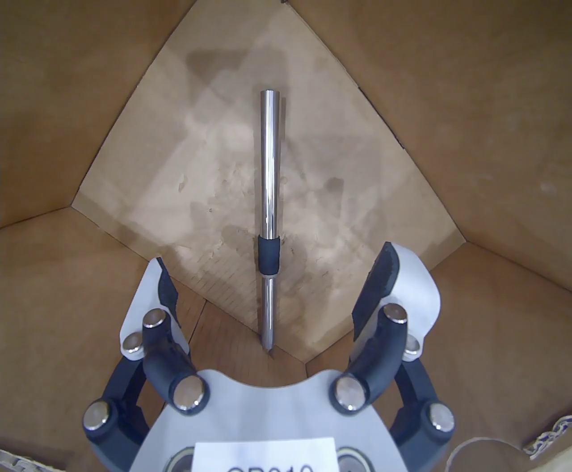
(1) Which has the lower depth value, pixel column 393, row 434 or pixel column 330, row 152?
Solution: pixel column 393, row 434
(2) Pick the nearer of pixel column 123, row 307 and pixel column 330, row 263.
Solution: pixel column 123, row 307
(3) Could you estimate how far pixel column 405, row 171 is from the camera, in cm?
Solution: approximately 17.7 centimetres
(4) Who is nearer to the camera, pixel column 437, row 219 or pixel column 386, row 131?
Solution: pixel column 386, row 131
